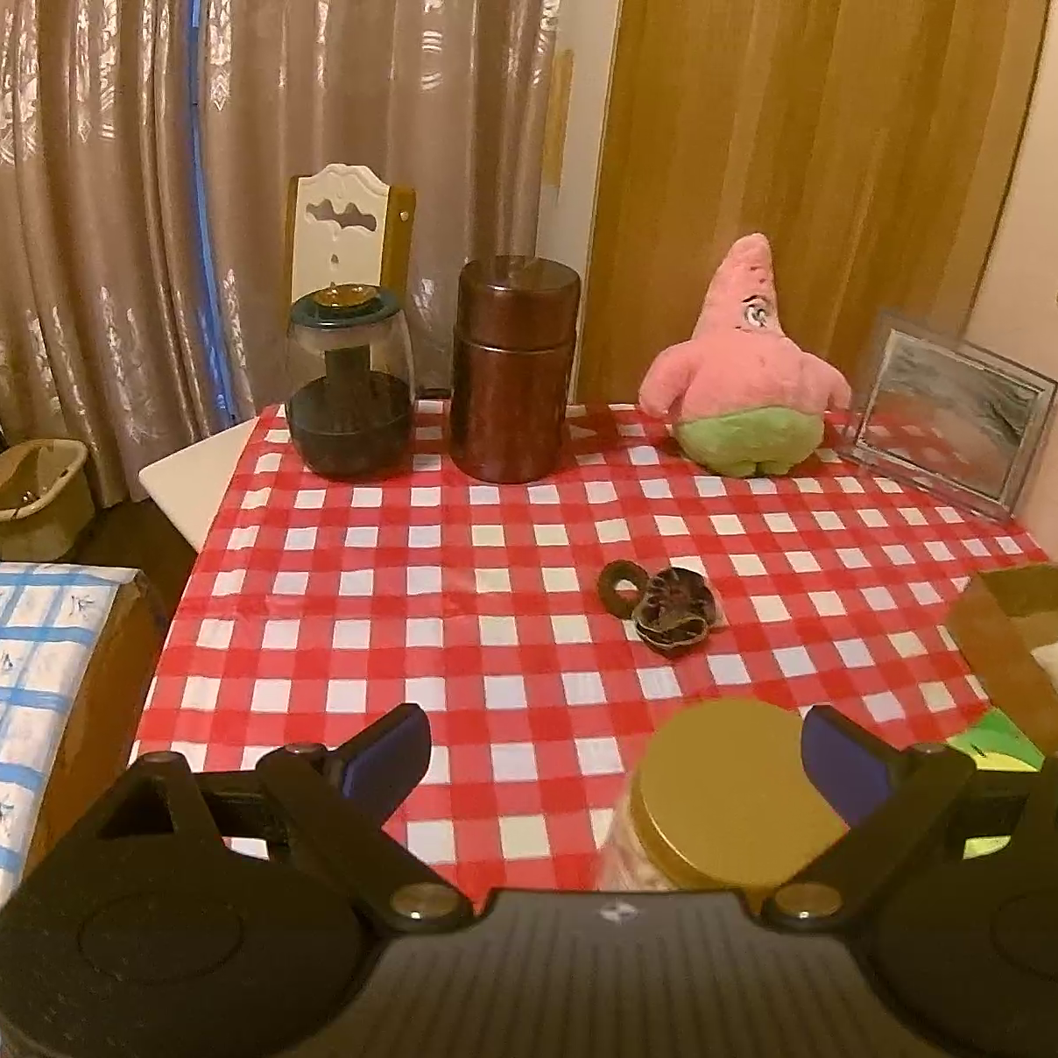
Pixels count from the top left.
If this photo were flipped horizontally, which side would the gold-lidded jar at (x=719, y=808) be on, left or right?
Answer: left
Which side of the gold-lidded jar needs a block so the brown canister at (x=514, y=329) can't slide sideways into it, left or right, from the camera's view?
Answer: left
